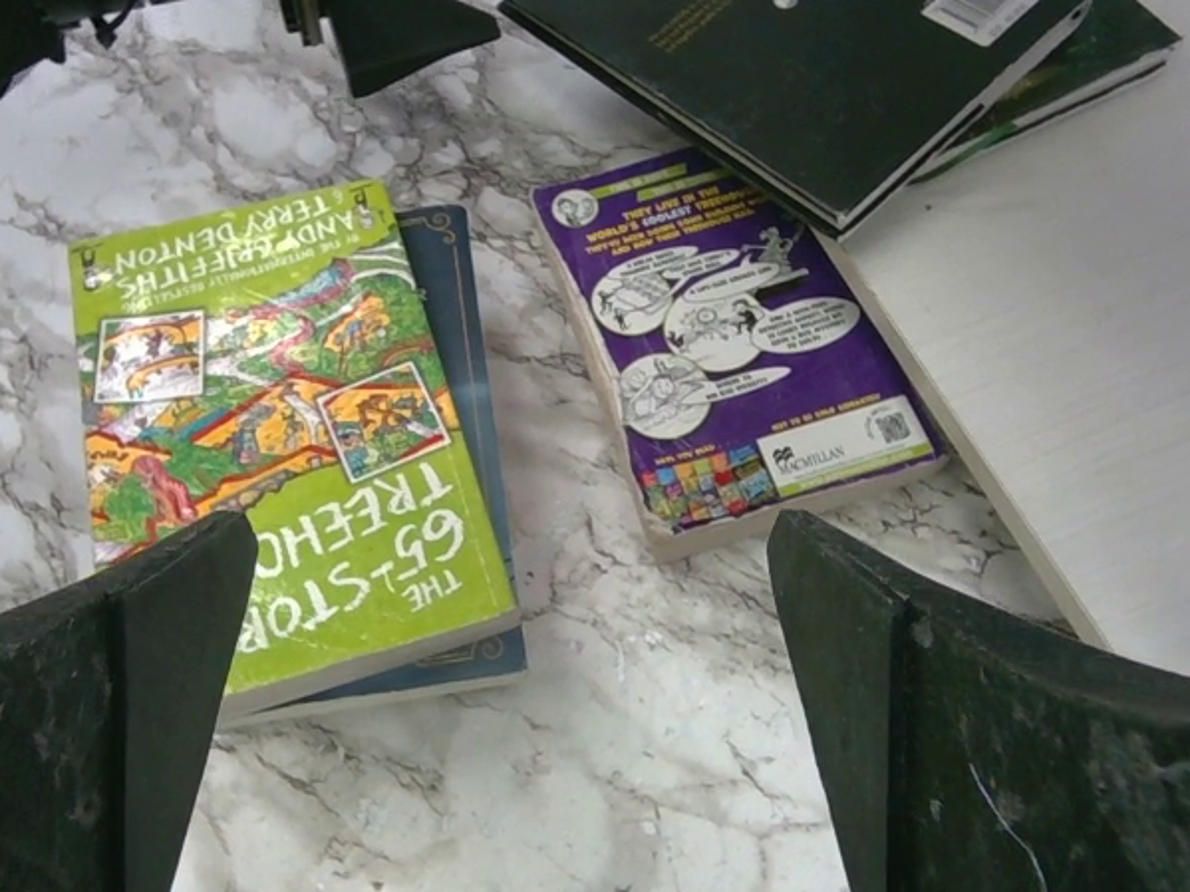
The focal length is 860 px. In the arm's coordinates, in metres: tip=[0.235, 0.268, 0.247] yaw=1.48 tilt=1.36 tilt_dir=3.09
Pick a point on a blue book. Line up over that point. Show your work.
Blue book: pixel (483, 664)
Spot straight below the gripper: (629, 720)
Error right in the picture ~ -0.043 m
Error up in the picture ~ 0.010 m
Picture right, in the arm's axes = (cos(yaw), sin(yaw)) = (cos(1.48), sin(1.48)) = (0.091, 0.996)
Picture up, in the arm's axes = (-sin(yaw), cos(yaw)) = (-0.996, 0.091)
Move = error right * picture right + error up * picture up = -0.043 * (0.091, 0.996) + 0.010 * (-0.996, 0.091) = (-0.014, -0.042) m
Target = tip + move = (0.235, 0.268) + (-0.014, -0.042) = (0.221, 0.226) m
Distance to move = sqrt((-0.014)**2 + (-0.042)**2) = 0.044 m
Lined up before moving (within 0.02 m)? 0.044 >= 0.02, so no
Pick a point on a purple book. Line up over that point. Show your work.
Purple book: pixel (751, 380)
Spot straight below the gripper: (629, 720)
Error right in the picture ~ 0.065 m
Error up in the picture ~ 0.138 m
Picture right, in the arm's axes = (cos(yaw), sin(yaw)) = (cos(1.48), sin(1.48)) = (0.091, 0.996)
Picture up, in the arm's axes = (-sin(yaw), cos(yaw)) = (-0.996, 0.091)
Move = error right * picture right + error up * picture up = 0.065 * (0.091, 0.996) + 0.138 * (-0.996, 0.091) = (-0.132, 0.077) m
Target = tip + move = (0.235, 0.268) + (-0.132, 0.077) = (0.103, 0.345) m
Distance to move = sqrt((-0.132)**2 + 0.077**2) = 0.153 m
Lined up before moving (within 0.02 m)? 0.153 >= 0.02, so no
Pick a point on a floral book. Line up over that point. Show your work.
Floral book: pixel (267, 390)
Spot straight below the gripper: (629, 720)
Error right in the picture ~ -0.118 m
Error up in the picture ~ 0.105 m
Picture right, in the arm's axes = (cos(yaw), sin(yaw)) = (cos(1.48), sin(1.48)) = (0.091, 0.996)
Picture up, in the arm's axes = (-sin(yaw), cos(yaw)) = (-0.996, 0.091)
Move = error right * picture right + error up * picture up = -0.118 * (0.091, 0.996) + 0.105 * (-0.996, 0.091) = (-0.115, -0.108) m
Target = tip + move = (0.235, 0.268) + (-0.115, -0.108) = (0.120, 0.160) m
Distance to move = sqrt((-0.115)**2 + (-0.108)**2) = 0.158 m
Lined up before moving (within 0.02 m)? 0.158 >= 0.02, so no
